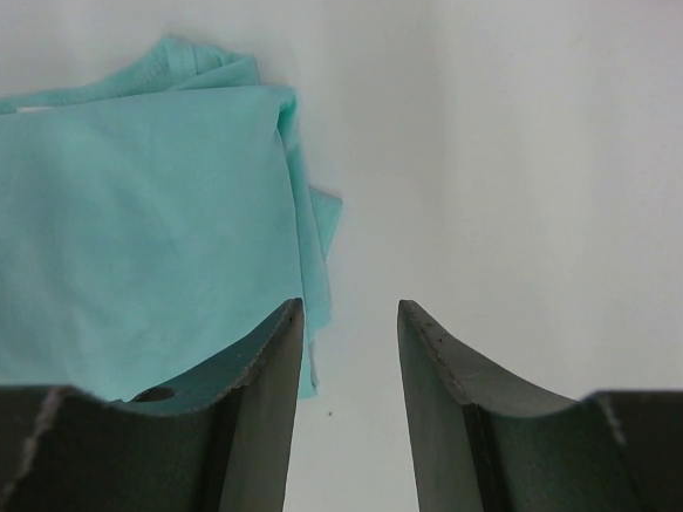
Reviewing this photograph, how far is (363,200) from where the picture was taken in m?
0.285

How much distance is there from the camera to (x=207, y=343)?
27.8 centimetres

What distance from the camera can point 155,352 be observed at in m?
0.275

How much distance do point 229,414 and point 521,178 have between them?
26.2cm

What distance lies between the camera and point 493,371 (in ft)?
0.285

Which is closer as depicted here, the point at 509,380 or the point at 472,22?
the point at 509,380

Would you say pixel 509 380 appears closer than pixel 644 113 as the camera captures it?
Yes

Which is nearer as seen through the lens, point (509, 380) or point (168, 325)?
point (509, 380)

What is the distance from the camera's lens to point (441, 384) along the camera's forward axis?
0.263ft

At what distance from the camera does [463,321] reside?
29.6 centimetres

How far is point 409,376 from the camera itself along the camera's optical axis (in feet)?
0.396

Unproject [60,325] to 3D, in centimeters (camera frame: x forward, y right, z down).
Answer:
(26.6, -16.2, 4.0)

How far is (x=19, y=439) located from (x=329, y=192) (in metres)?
0.258

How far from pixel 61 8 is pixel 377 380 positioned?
11.67 inches

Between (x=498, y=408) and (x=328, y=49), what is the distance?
256 millimetres

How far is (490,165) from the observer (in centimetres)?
28.1

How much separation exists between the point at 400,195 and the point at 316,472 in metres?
0.196

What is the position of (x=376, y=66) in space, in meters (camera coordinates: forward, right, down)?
(0.273, 0.021, -0.114)

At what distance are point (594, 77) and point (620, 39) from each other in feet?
0.087

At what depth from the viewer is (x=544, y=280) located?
0.292 m

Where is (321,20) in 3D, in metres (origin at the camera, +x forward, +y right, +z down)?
(0.270, -0.012, -0.139)
